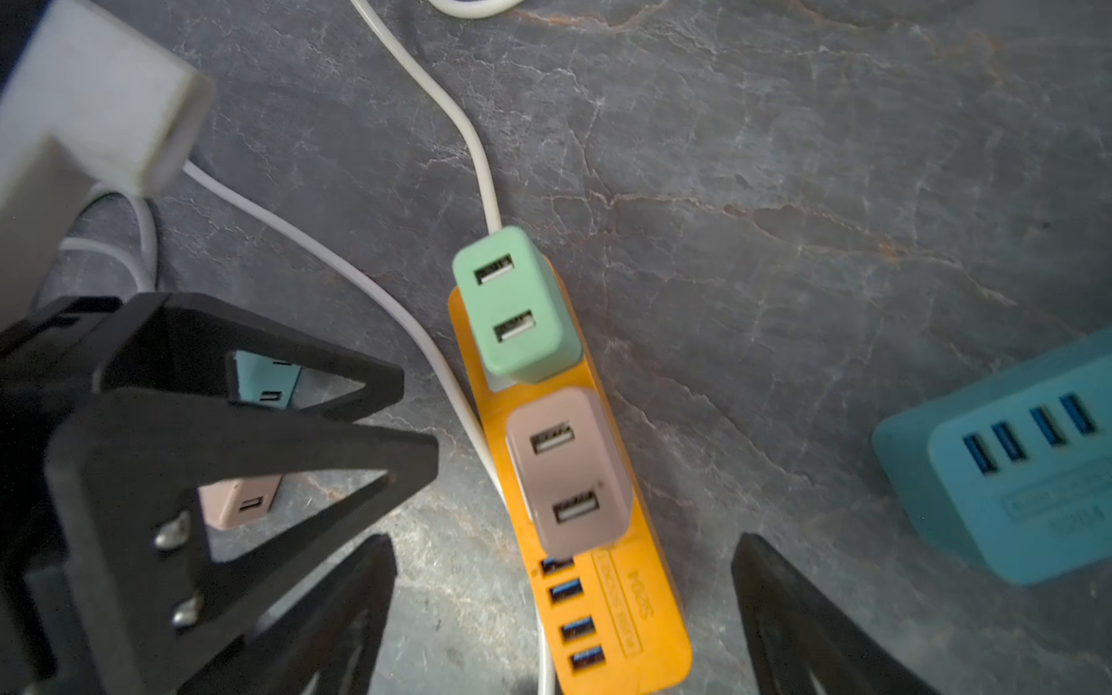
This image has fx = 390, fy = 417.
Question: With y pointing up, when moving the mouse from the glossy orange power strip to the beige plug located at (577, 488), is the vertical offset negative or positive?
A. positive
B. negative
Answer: A

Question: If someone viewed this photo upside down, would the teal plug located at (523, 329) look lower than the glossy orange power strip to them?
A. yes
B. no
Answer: A

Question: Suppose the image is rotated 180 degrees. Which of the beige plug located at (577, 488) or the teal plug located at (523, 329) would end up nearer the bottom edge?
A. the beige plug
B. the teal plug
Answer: B

